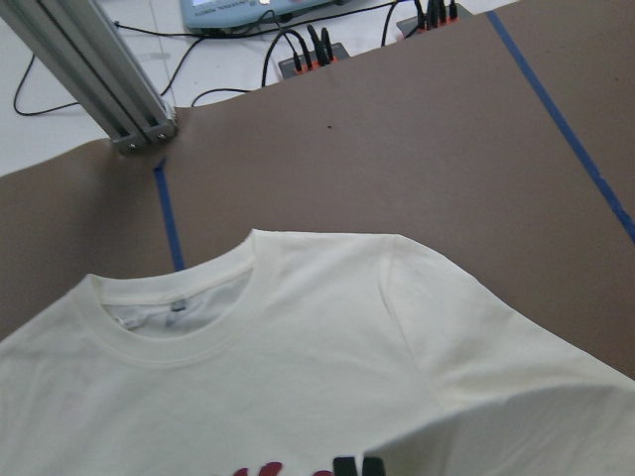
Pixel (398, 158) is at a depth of 45.7 cm.
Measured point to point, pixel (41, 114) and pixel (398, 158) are 54.4 cm apart.
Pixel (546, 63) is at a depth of 47.9 cm.
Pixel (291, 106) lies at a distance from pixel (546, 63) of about 27.1 cm.
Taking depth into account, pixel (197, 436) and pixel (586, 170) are 42.0 cm apart.
